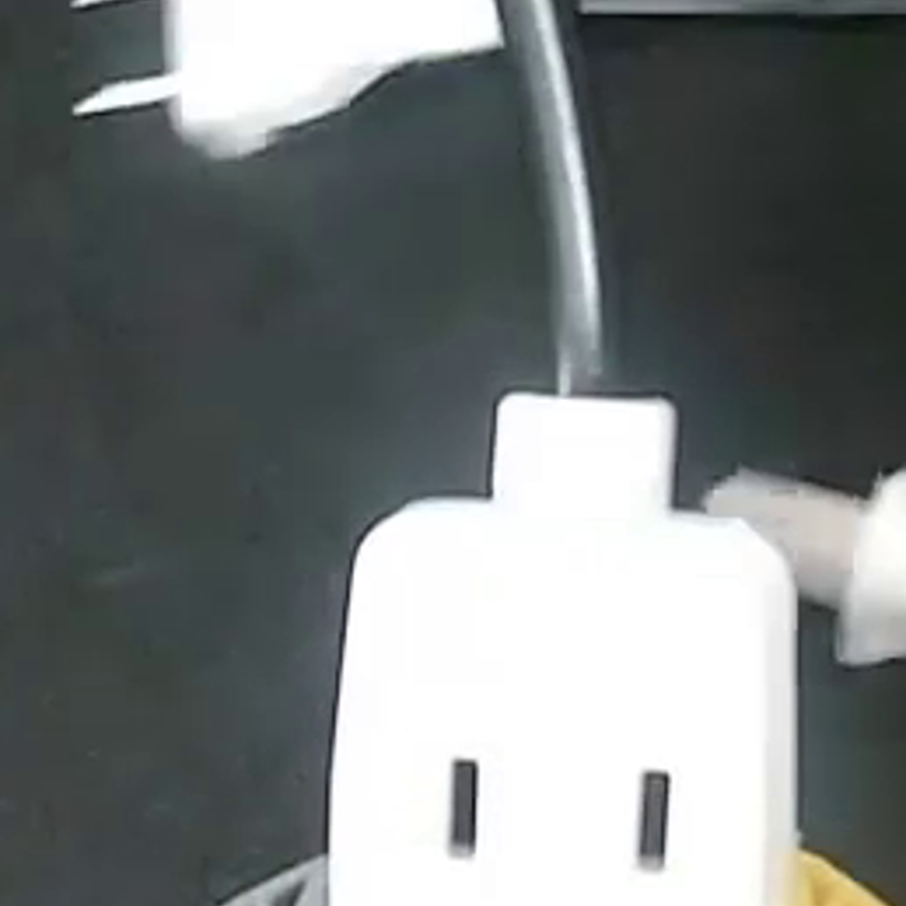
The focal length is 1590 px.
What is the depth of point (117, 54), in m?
0.192
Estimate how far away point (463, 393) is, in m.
0.177
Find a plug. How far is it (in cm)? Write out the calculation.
Position in the image: (568, 669)
Edge pixels: (329, 819), (790, 838)
Apparent size = √((790 - 329)² + (838 - 819)²) = 461 px
Actual size ≈ 3.2 cm
Depth = focal length · actual size / apparent size = 1590 · 3.2 / 461 = 11.0 cm
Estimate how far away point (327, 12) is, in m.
0.175
